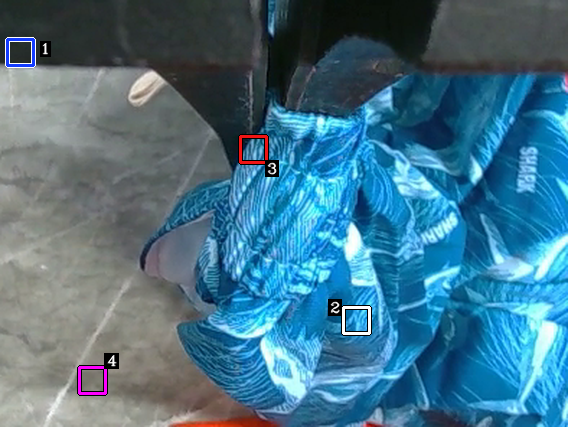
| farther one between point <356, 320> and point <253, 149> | point <356, 320> |
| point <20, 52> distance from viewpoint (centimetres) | 3 |
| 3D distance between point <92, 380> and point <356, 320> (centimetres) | 24 |
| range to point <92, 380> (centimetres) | 35 |
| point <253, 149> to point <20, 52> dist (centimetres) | 8 |
